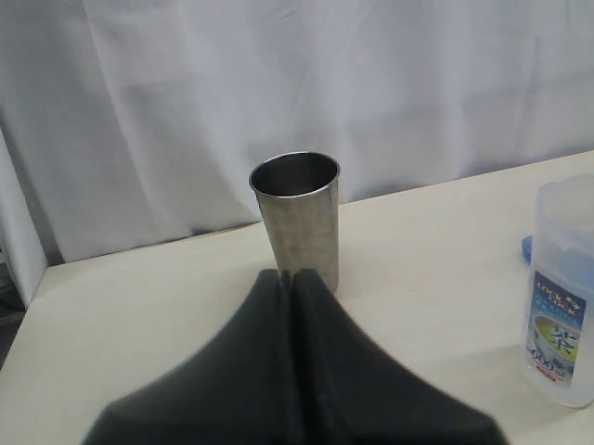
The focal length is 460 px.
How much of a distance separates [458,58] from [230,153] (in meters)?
0.31

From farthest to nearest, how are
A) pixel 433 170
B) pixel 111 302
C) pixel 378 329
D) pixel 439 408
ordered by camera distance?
1. pixel 433 170
2. pixel 111 302
3. pixel 378 329
4. pixel 439 408

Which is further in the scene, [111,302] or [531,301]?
[111,302]

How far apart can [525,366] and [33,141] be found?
1.824 ft

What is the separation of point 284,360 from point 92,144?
0.54m

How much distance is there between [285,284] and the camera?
10.7 centimetres

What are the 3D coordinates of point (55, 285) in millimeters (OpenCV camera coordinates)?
(-314, 109, 602)

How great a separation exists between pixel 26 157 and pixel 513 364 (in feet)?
1.84

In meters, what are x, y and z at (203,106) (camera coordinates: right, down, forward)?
(-0.110, -0.114, 0.548)

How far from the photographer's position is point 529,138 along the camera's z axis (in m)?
0.67

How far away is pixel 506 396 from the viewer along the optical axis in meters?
0.38

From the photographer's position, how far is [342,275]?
0.54 m

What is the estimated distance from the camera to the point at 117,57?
501mm

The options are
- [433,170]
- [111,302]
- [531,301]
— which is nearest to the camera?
[531,301]

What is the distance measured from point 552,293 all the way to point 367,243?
0.28 m

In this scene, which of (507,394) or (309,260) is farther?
(309,260)

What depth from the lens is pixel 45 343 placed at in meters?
0.52

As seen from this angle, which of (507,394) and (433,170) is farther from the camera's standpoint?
(433,170)

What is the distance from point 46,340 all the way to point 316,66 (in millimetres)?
442

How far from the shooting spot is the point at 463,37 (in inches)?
22.30

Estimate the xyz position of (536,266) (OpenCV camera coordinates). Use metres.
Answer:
(0.169, 0.046, 0.324)

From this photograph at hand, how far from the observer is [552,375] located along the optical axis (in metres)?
0.36

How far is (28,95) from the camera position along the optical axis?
0.51 meters
